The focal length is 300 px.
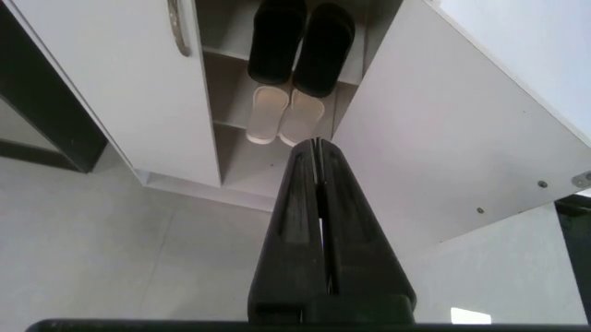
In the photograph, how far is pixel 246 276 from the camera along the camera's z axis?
0.867 m

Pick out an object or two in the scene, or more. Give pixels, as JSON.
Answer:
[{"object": "open door", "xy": [443, 158]}]

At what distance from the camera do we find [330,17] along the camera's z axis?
0.533m

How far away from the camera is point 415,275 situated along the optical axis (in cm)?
92.2
